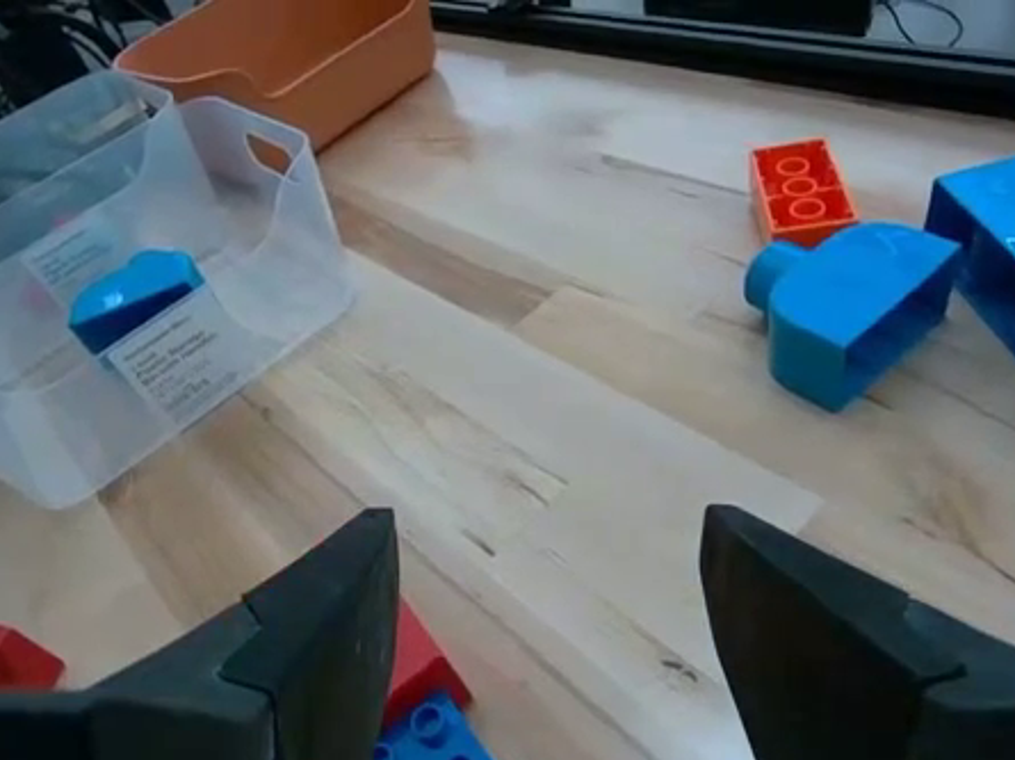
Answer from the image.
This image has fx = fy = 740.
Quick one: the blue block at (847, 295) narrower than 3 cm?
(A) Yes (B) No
(B)
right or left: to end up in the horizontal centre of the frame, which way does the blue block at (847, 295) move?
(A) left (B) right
(A)
